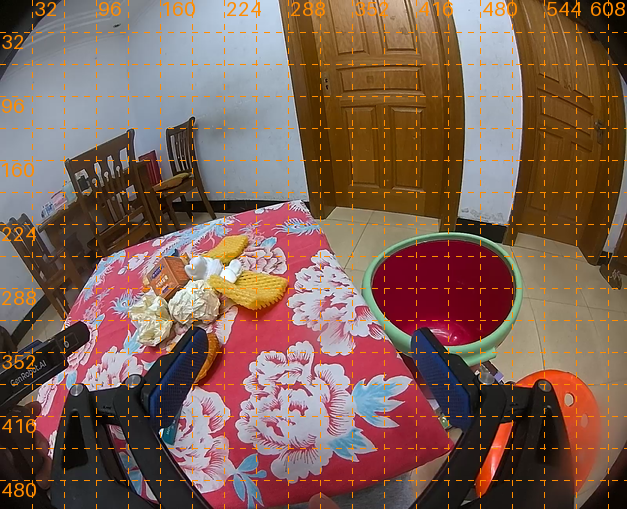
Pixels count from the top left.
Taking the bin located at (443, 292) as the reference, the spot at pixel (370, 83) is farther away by 73cm.
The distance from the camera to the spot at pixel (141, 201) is 107cm.
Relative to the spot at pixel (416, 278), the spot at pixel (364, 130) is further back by 95cm.
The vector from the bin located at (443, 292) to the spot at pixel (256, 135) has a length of 156cm.
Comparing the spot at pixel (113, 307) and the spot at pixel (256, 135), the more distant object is the spot at pixel (256, 135).
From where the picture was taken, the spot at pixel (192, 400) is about 19cm away.
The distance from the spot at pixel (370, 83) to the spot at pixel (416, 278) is 136cm.
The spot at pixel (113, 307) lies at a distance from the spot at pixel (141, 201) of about 104cm.
